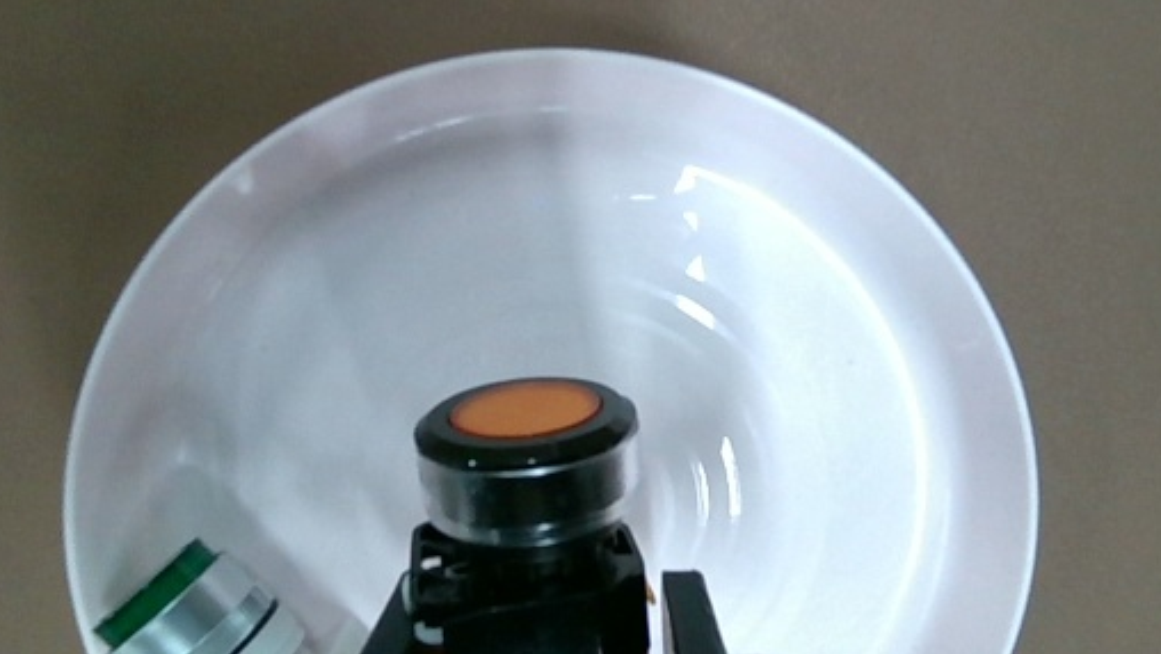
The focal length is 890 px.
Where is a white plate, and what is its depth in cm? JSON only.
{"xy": [634, 222], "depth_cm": 17.4}
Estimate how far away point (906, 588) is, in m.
0.187
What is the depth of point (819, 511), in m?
0.185
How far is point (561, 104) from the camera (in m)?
0.164
